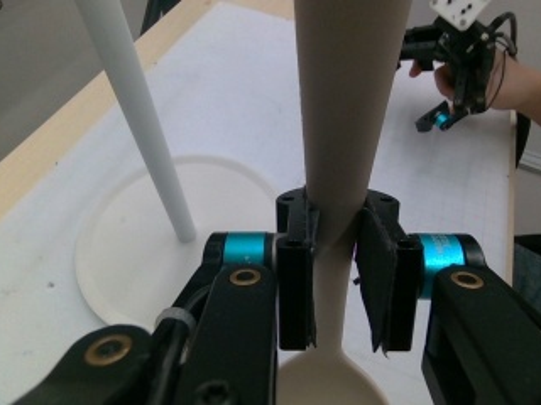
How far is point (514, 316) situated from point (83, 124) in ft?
1.732

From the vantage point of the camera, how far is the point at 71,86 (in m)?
1.458

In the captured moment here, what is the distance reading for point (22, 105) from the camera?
4.587 feet

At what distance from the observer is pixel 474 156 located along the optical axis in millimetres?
455

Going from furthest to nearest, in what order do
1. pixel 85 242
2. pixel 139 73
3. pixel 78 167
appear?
pixel 78 167
pixel 85 242
pixel 139 73

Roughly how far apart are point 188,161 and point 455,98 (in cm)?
30.5

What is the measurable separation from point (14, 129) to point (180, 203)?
1322 millimetres

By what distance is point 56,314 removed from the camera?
338 millimetres

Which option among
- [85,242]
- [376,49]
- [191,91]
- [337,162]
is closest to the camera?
[376,49]

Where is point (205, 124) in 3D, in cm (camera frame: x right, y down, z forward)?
(-8.1, -10.0, 47.3)

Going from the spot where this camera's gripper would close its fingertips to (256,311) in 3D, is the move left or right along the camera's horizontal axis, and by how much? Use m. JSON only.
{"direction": "left", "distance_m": 0.021}

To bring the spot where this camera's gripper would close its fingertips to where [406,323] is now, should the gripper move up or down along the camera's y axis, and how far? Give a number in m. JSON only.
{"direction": "down", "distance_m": 0.020}

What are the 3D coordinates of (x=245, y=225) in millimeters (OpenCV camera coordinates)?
(-24, 23, 381)

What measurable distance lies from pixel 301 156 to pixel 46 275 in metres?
0.291

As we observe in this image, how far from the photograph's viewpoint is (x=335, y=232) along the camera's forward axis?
104mm

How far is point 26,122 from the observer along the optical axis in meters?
1.356

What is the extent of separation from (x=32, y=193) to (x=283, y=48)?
1.282 ft

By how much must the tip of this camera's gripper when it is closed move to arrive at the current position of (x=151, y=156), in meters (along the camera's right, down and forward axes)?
(-0.100, -0.040, 0.147)

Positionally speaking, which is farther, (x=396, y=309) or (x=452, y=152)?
(x=452, y=152)

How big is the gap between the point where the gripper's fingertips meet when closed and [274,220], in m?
0.272

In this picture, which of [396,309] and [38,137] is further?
[38,137]

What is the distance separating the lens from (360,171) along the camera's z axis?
8.5 cm

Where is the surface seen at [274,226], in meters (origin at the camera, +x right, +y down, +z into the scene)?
(0.005, 0.025, 0.379)

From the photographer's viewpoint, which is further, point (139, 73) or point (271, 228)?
point (271, 228)

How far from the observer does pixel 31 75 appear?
1.488 m

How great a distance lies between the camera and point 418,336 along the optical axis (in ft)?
1.076

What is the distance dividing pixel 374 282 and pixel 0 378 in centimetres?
34.9
